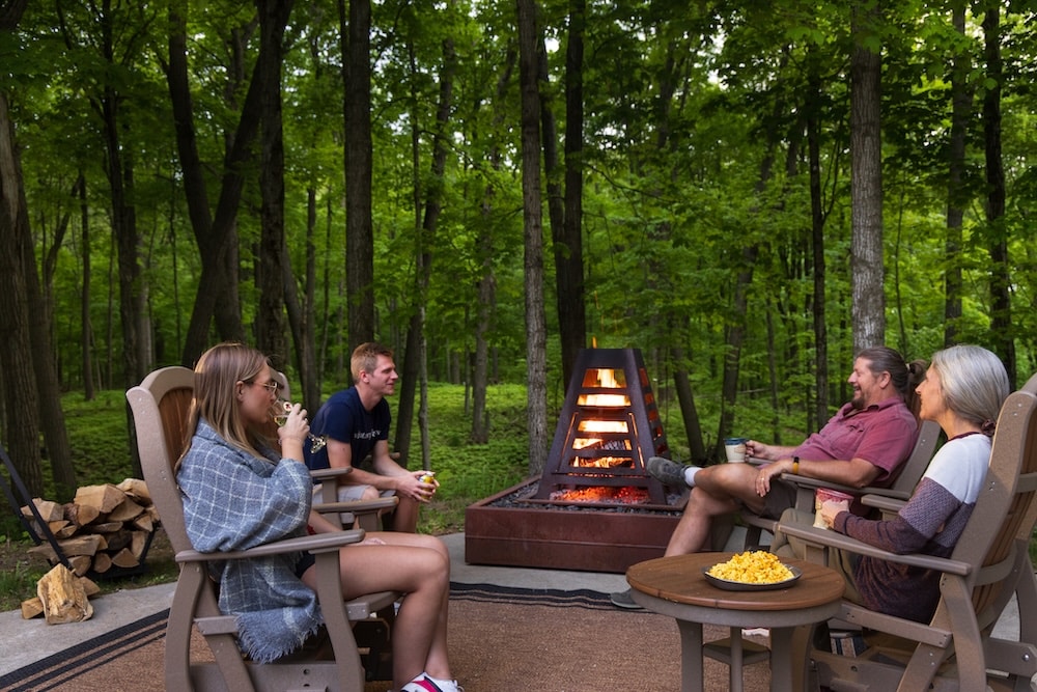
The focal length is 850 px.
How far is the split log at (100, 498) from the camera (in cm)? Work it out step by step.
Opposite edges: (77, 489), (120, 504)
Actual size ≈ 26.8 cm
Size in pixels = √((120 − 77)² + (504 − 489)²) = 46 px
Depth = focal length × actual size / size in pixels = 850 × 26.8 / 46 = 495.2 cm
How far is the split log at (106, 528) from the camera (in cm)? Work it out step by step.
Opposite edges: (89, 530), (124, 525)
Actual size ≈ 20.6 cm
Size in pixels = √((124 − 89)² + (530 − 525)²) = 35 px
Depth = focal length × actual size / size in pixels = 850 × 20.6 / 35 = 500.3 cm
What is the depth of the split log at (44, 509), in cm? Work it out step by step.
Opposite edges: (21, 508), (63, 519)
Actual size ≈ 25.0 cm
Size in pixels = √((63 − 21)² + (519 − 508)²) = 43 px
Depth = focal length × actual size / size in pixels = 850 × 25.0 / 43 = 494.2 cm
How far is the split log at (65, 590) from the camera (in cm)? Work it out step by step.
Opposite edges: (58, 564), (77, 622)
Actual size ≈ 31.5 cm
Size in pixels = √((77 − 58)² + (622 − 564)²) = 61 px
Depth = focal length × actual size / size in pixels = 850 × 31.5 / 61 = 438.9 cm
